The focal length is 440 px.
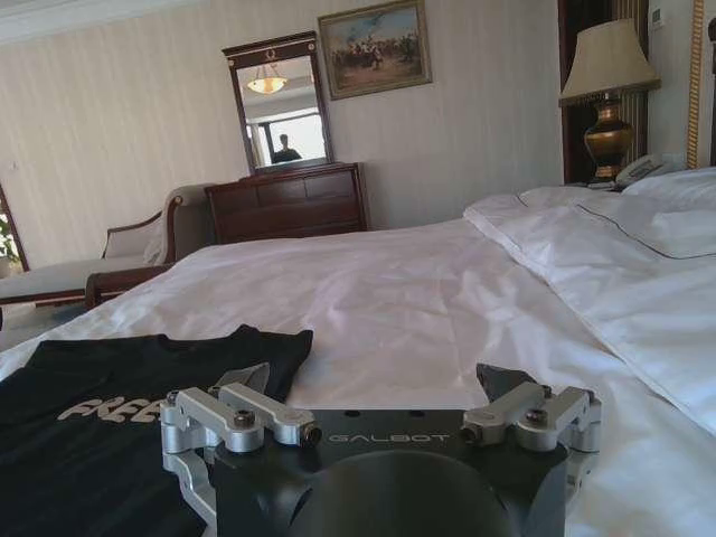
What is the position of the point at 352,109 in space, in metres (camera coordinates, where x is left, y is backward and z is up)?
(-0.004, -3.495, 1.306)

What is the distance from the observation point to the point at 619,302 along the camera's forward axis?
53.5 cm

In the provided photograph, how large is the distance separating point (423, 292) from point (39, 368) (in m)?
0.647

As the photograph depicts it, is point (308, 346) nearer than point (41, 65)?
Yes

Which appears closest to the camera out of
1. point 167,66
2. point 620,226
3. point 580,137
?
point 620,226

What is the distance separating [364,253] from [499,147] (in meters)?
2.661

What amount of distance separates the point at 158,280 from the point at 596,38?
7.052ft

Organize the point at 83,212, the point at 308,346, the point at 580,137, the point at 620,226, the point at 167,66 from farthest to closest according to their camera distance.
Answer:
the point at 83,212 → the point at 167,66 → the point at 580,137 → the point at 620,226 → the point at 308,346

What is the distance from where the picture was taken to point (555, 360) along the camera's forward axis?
1.643 feet

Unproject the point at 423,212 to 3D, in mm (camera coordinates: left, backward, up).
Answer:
(-587, -3628, 498)

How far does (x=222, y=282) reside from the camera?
1153 millimetres

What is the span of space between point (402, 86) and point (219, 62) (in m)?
1.489

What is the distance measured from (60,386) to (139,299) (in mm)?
553

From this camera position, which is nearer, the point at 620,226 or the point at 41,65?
the point at 620,226

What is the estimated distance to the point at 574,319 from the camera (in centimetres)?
57.9

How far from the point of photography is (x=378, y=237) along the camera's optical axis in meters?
1.540

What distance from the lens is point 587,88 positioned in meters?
2.029

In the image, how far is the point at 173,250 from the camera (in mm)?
3163

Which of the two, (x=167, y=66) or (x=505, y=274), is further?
(x=167, y=66)

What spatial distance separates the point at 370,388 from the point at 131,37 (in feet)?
13.433

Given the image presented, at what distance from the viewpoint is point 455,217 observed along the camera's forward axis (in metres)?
3.600

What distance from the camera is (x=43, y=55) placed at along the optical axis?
366.6 centimetres

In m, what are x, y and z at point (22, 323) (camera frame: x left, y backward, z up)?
(2.769, -3.650, -0.434)
